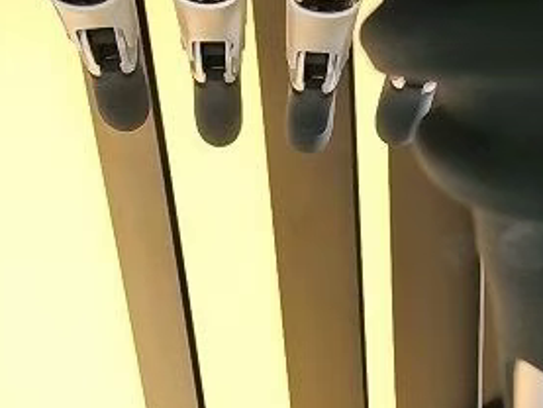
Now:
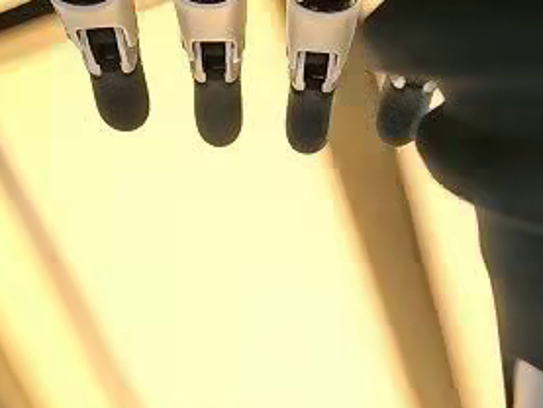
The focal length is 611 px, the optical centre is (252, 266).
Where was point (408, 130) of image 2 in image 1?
on the gripper
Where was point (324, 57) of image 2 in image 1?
on the gripper
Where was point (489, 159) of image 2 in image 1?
on the gripper
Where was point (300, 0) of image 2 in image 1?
on the gripper
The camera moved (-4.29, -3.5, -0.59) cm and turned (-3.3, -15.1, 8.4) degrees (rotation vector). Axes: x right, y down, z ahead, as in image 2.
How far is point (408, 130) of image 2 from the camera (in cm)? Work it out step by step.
In image 1: it moves with the camera, so can't triangulate
Depth by eye ≈ 17.3 cm
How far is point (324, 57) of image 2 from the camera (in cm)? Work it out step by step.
In image 1: it moves with the camera, so can't triangulate
Depth by eye ≈ 16.0 cm
